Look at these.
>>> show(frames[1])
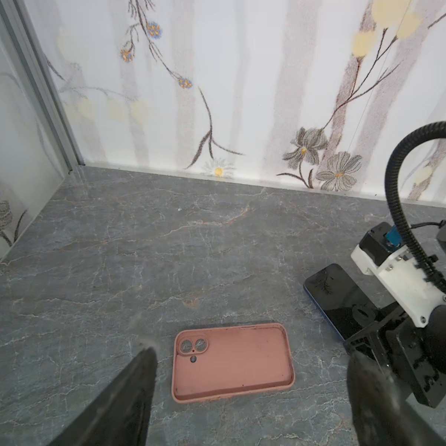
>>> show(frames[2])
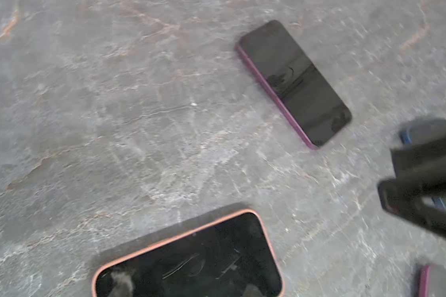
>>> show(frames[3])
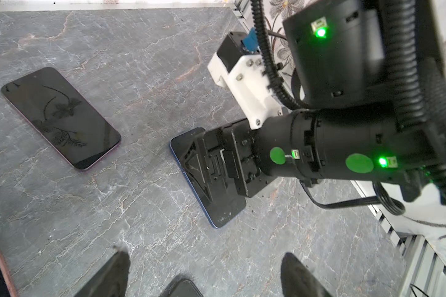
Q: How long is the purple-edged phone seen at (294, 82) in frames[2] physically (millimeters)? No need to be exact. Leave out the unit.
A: 144
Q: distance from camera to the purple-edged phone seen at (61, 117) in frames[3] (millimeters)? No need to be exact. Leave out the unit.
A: 275
